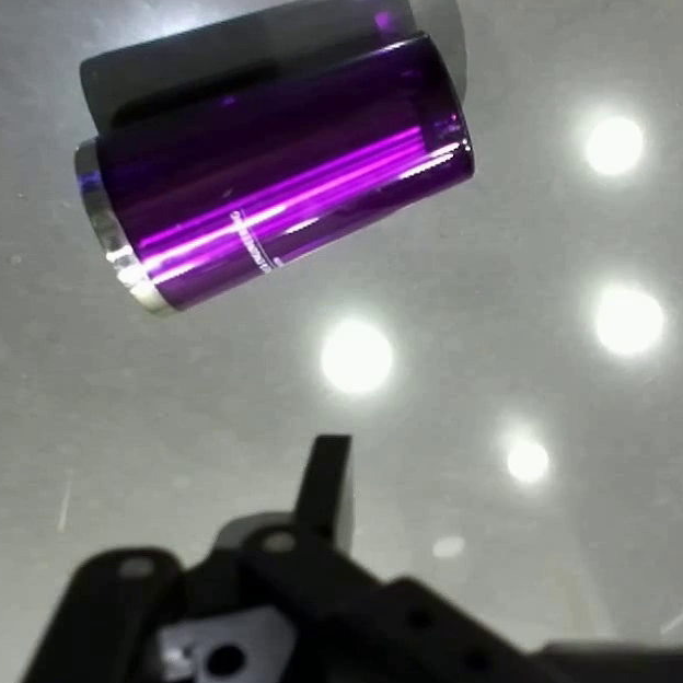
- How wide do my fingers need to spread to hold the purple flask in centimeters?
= 7.2
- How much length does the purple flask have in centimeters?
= 15.6
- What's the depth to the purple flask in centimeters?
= 33.2
